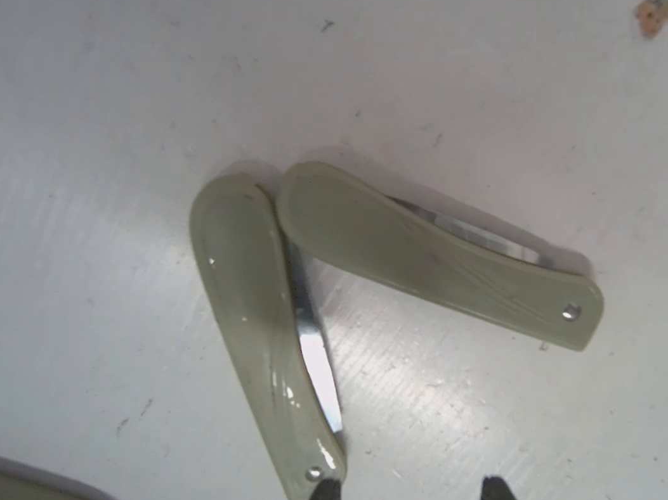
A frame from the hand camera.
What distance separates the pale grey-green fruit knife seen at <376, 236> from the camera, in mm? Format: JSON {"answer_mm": 114}
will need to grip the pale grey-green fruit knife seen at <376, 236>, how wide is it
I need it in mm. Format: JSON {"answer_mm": 23}
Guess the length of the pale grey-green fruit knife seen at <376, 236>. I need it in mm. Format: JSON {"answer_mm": 103}
